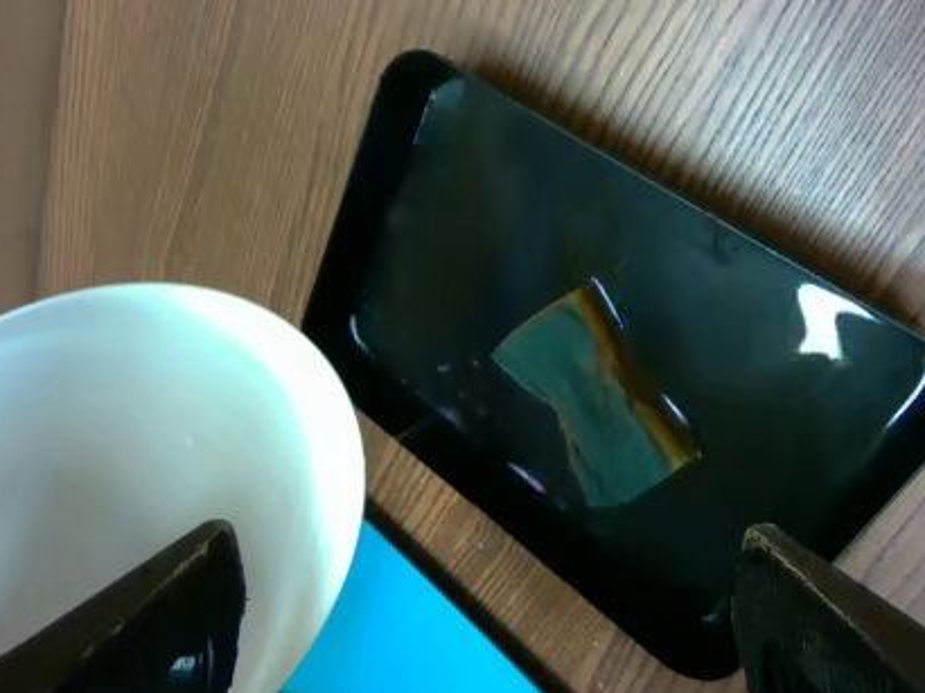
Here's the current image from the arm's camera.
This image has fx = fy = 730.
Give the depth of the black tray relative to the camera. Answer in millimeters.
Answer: around 306 millimeters
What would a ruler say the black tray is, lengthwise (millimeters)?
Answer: around 274 millimeters
